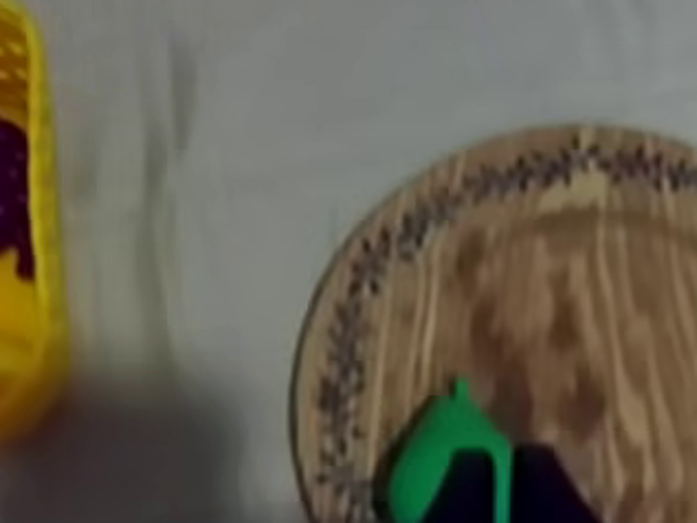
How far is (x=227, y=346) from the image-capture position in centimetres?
47.4

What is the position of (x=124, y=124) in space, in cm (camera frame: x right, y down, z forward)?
(-13.7, -8.1, 50.0)

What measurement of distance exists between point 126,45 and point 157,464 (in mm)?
255

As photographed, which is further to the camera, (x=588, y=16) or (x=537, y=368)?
(x=588, y=16)

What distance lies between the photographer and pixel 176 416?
461 mm

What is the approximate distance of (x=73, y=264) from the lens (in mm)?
479

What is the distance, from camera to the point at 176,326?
47.6cm

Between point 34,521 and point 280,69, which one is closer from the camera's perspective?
point 34,521

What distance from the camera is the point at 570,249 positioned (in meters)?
0.48

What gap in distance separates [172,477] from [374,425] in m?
0.12

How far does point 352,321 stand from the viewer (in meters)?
0.47

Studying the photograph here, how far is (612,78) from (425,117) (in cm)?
12.7

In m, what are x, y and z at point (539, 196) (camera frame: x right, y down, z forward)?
(0.112, -0.038, 0.490)

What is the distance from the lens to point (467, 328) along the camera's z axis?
1.543 ft

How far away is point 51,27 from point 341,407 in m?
0.30

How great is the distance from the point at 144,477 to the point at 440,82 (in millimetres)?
295

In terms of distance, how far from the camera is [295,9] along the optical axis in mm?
529

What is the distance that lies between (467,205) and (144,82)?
8.33 inches

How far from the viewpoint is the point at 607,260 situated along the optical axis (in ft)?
1.57

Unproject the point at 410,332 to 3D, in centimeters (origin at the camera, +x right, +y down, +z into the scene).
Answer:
(3.4, 3.9, 47.0)

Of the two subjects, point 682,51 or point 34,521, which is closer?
point 34,521
